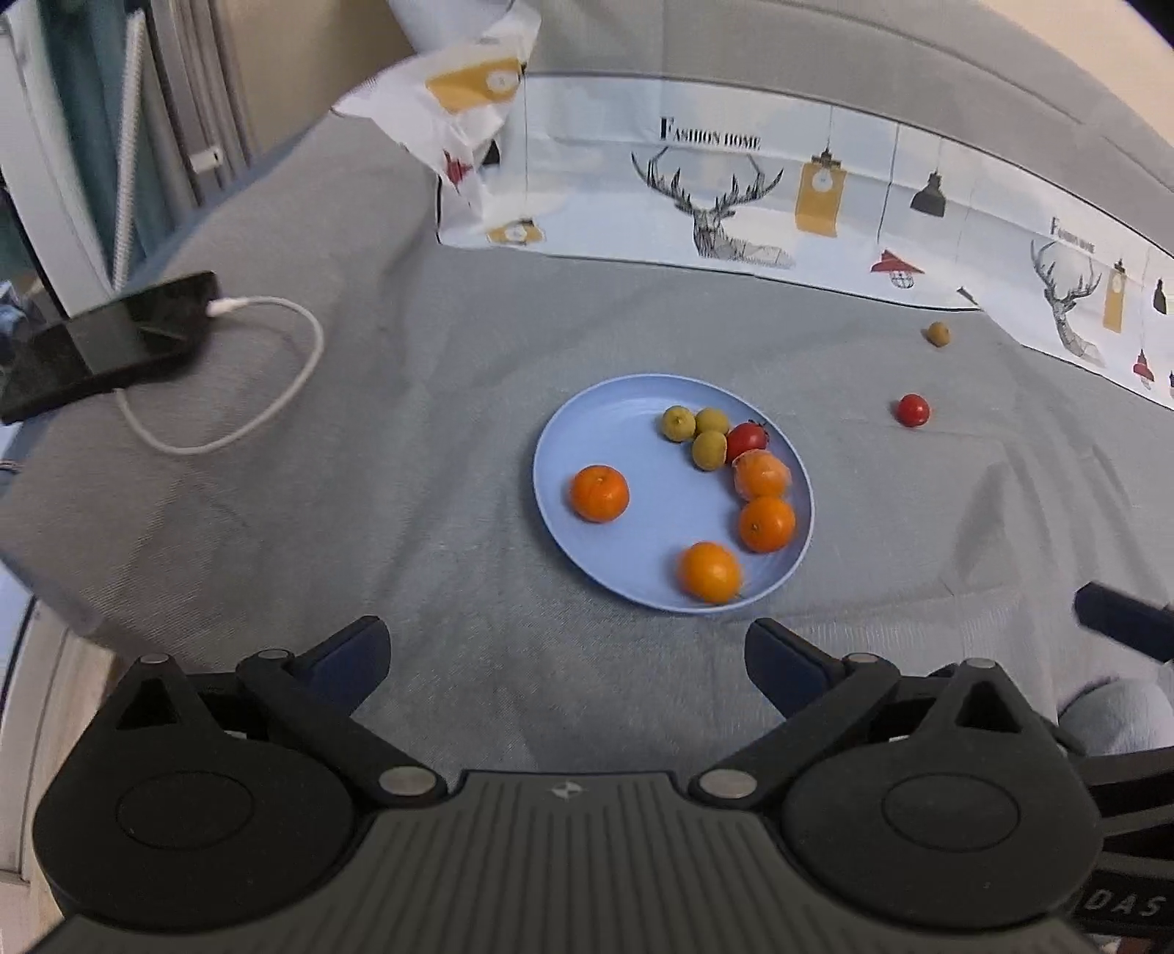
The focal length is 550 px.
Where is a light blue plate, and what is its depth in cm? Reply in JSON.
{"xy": [559, 470], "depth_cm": 37.0}
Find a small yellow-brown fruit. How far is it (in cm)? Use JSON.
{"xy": [938, 335], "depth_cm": 49.5}
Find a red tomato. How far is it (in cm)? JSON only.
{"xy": [745, 437], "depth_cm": 38.2}
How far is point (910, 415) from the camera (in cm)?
42.8
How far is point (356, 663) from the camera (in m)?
0.119
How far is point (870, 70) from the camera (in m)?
0.441
